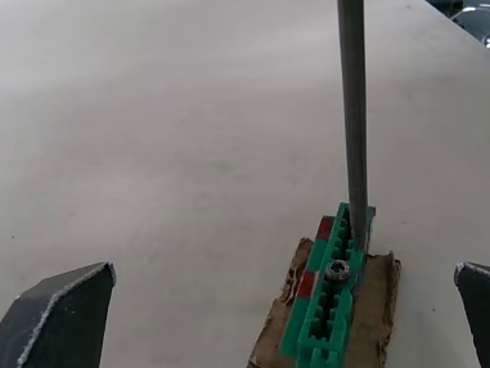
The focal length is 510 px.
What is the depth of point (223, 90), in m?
0.197
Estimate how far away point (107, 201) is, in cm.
15.4
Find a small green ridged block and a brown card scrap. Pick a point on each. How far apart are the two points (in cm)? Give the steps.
Small green ridged block: pixel (317, 332), depth ≈ 10.0 cm
Brown card scrap: pixel (373, 308), depth ≈ 11.2 cm
Gap across the image ≈ 1.5 cm
Depth gap = 11.2 − 10.0 = 1.2 cm
Straight-line distance = √(gap across the image² + depth gap²) = √(1.5² + 1.2²) = 1.9 cm
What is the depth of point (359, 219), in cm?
10.8
